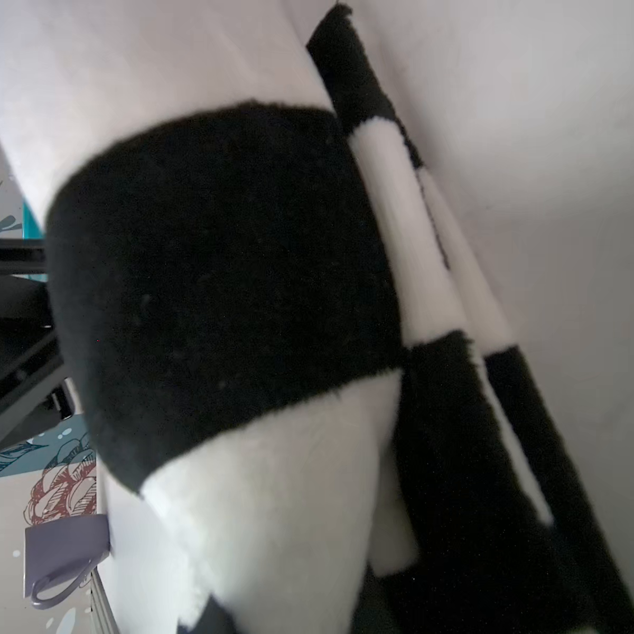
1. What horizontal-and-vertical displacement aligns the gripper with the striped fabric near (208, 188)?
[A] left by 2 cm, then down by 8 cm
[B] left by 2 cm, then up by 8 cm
B
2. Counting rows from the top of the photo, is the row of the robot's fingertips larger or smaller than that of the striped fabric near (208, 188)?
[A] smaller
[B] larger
B
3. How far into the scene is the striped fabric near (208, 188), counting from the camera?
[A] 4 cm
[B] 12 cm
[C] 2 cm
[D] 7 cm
D
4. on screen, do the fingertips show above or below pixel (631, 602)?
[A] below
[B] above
B
